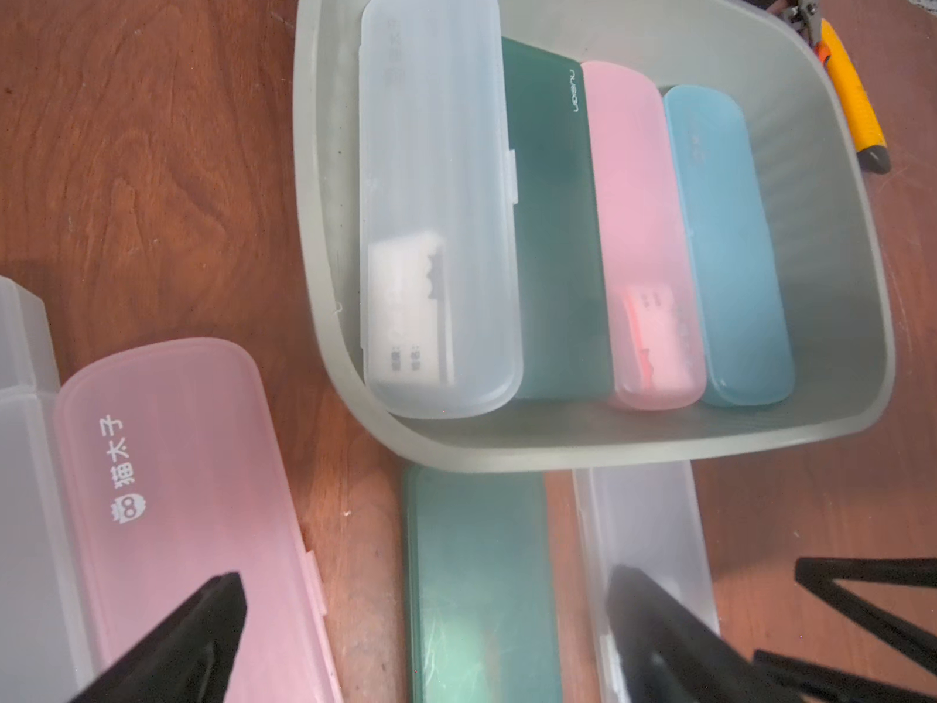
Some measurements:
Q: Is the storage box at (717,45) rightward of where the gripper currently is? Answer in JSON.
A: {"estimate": true}
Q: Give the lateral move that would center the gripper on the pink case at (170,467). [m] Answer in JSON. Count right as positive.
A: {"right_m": -0.102}
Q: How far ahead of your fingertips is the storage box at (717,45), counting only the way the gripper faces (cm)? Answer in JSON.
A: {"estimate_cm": 26.9}
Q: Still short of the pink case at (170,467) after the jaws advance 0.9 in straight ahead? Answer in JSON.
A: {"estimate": true}
